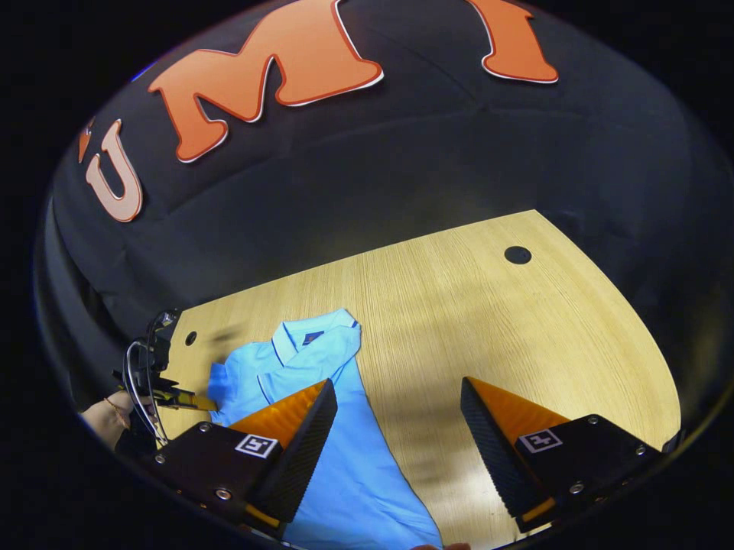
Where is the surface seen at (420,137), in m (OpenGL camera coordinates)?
(0.078, 0.249, -0.328)

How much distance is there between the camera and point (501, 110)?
0.882 feet

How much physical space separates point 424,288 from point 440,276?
3.8 centimetres

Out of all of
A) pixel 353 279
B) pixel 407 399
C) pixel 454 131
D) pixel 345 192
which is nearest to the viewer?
pixel 407 399

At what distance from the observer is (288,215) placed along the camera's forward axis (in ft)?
1.46

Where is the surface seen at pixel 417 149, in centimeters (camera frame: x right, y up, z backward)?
(7.8, 23.5, -34.7)

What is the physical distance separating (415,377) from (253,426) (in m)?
0.26

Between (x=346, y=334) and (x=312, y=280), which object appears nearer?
(x=346, y=334)

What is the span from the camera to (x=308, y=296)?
0.51 metres

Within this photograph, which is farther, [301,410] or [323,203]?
[323,203]

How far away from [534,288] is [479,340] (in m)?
0.14

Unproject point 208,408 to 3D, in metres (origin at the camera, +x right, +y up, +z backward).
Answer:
(-0.307, -0.275, -0.322)

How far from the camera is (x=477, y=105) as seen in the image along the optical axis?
0.27m

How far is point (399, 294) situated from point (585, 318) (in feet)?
1.05

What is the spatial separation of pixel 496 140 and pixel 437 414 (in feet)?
1.61

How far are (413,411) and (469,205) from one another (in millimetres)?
442

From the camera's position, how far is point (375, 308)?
1.389ft

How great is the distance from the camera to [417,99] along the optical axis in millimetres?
268

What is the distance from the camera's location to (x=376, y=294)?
450mm

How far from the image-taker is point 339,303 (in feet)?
1.53

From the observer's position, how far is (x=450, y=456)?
0.19 metres

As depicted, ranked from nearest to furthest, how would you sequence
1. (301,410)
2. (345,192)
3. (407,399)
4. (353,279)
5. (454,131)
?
(301,410) < (407,399) < (454,131) < (345,192) < (353,279)
